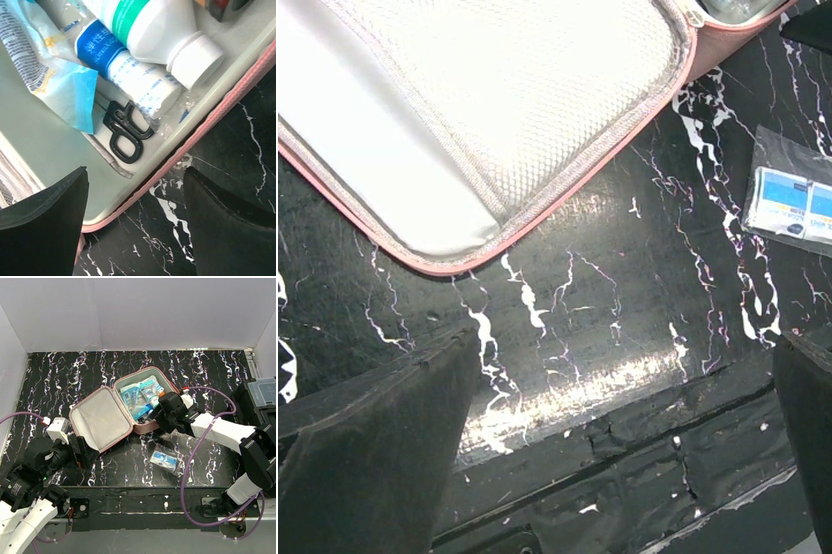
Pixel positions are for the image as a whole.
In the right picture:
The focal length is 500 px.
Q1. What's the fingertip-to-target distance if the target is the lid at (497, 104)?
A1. About 7.1 inches

